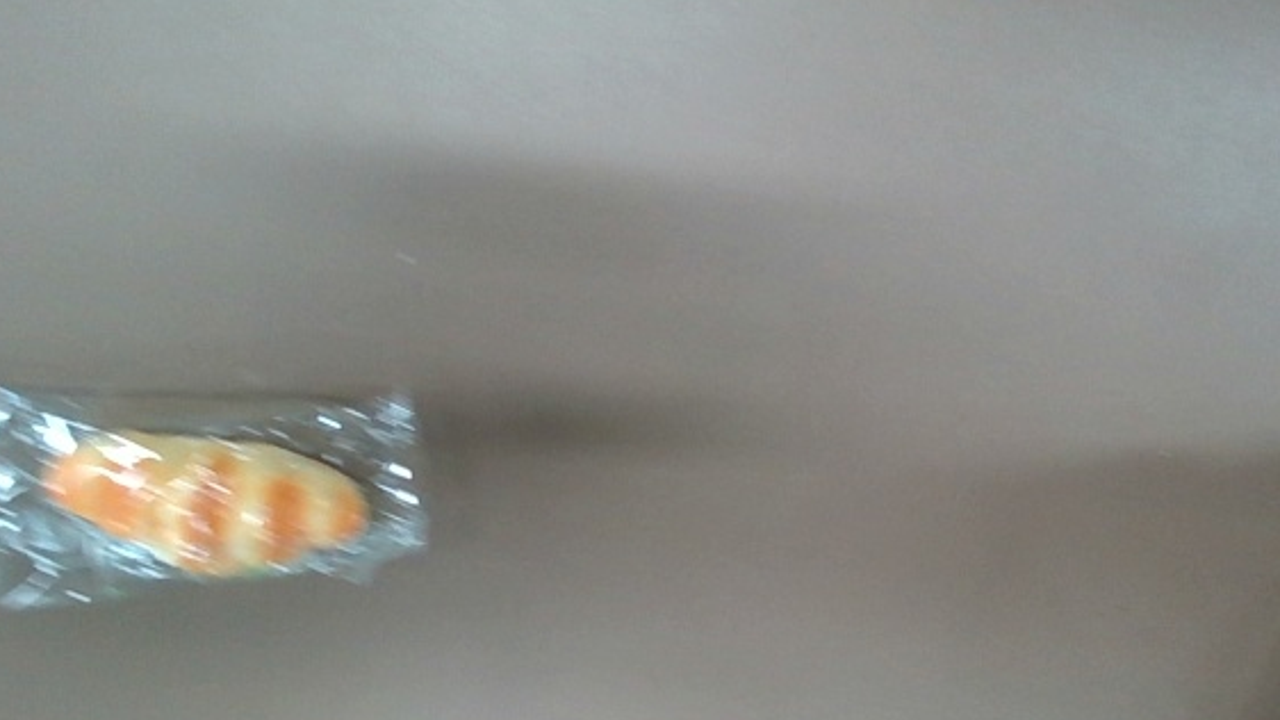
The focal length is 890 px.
**What is the real-world size of the wrapped bread at (176, 502) at its longest (inches)? Leave out the unit.**
5.6

**Can the hand, opened 1.6 inches, get around the wrapped bread at (176, 502)?**
No.

